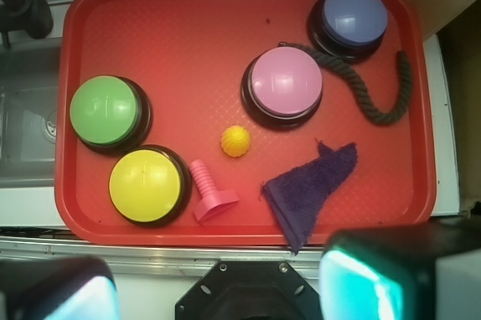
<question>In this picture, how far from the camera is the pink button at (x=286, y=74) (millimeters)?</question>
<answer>Roughly 275 mm.</answer>
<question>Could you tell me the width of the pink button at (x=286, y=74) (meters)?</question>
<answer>About 0.071 m.</answer>
